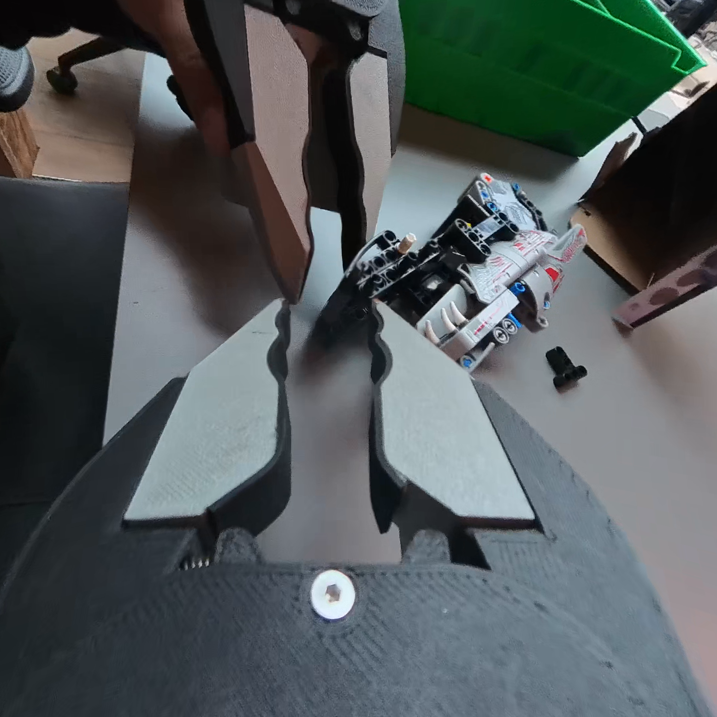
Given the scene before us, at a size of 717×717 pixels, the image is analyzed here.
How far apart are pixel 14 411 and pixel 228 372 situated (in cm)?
21.0

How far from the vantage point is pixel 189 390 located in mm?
87

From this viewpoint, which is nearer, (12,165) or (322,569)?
(322,569)

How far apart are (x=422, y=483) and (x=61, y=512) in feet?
0.21

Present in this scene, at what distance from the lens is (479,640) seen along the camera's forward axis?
0.161 feet

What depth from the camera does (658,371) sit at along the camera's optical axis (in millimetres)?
290

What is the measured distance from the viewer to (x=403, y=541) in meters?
0.08

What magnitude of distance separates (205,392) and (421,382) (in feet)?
0.17

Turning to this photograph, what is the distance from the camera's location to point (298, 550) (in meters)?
0.15

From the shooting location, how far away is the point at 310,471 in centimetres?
16.1

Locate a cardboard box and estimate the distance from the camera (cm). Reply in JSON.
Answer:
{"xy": [678, 193], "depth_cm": 36.2}

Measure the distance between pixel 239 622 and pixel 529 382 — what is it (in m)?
0.22

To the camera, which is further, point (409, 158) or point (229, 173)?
point (409, 158)

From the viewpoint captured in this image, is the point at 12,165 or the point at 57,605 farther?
the point at 12,165

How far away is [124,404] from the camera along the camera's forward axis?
14.1 cm

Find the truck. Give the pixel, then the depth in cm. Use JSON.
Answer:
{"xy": [506, 275], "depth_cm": 18.0}

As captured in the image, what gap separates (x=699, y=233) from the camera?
33.3cm

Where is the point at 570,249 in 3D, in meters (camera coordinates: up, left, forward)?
(0.061, -0.116, 0.213)

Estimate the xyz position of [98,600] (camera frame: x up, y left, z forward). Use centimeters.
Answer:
(-3.4, 3.7, 5.2)
